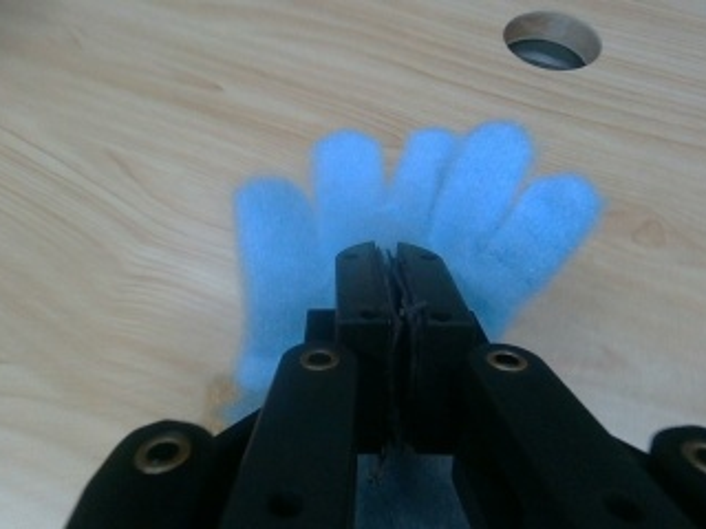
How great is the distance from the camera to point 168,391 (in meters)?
0.162

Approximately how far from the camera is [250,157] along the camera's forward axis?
21.6 cm

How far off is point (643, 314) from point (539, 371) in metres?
0.129

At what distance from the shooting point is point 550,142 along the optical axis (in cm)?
22.0

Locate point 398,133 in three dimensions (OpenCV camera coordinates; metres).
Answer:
(0.021, -0.061, 0.223)

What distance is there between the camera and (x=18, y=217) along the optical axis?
0.653 ft

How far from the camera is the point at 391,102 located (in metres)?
0.234

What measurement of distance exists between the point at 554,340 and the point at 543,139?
9.9cm

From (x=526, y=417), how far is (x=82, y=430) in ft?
0.490

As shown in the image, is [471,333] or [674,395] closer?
[471,333]

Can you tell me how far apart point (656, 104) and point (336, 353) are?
23.2 centimetres

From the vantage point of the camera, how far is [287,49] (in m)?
0.256

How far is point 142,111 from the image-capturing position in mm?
232

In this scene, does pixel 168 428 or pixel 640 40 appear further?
pixel 640 40

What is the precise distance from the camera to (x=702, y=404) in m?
0.160

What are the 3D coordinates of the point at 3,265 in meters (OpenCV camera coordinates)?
(-0.140, 0.000, 0.187)

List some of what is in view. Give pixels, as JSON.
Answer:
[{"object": "light blue glove", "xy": [422, 208]}]

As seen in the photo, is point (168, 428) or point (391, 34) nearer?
point (168, 428)
